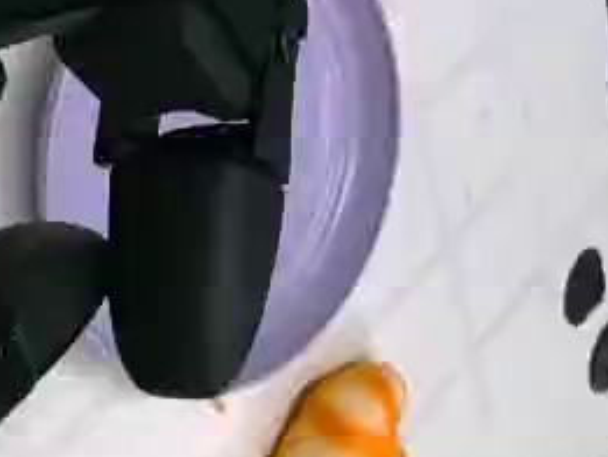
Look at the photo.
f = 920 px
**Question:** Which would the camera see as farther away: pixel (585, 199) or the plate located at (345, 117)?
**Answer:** Looks like pixel (585, 199).

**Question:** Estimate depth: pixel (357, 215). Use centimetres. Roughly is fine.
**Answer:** It's 43 cm away.

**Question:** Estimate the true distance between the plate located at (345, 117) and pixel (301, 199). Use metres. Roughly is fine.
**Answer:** I get 0.04 m.

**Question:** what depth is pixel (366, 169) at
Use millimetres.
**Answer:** It's about 435 mm away.

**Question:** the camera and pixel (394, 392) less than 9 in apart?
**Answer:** No

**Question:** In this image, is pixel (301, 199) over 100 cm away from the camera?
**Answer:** No

